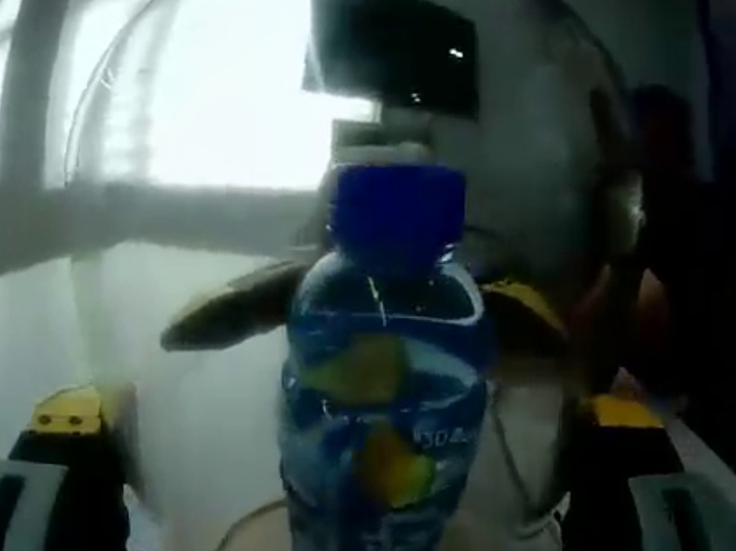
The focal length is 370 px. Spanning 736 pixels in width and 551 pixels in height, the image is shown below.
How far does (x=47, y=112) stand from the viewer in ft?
4.382

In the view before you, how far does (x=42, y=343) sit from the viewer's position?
1.153 feet

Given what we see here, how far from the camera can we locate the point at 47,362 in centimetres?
31.5

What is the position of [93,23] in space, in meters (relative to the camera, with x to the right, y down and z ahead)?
(-1.510, -1.351, 1.221)

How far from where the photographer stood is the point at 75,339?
15.27 inches

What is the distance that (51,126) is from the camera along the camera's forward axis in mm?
1356

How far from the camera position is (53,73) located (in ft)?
4.207

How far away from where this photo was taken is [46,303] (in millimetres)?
474

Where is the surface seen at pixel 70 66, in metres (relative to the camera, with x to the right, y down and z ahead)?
(-1.651, -1.117, 1.278)

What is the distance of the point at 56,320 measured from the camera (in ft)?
1.392

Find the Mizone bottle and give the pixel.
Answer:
[381,431]
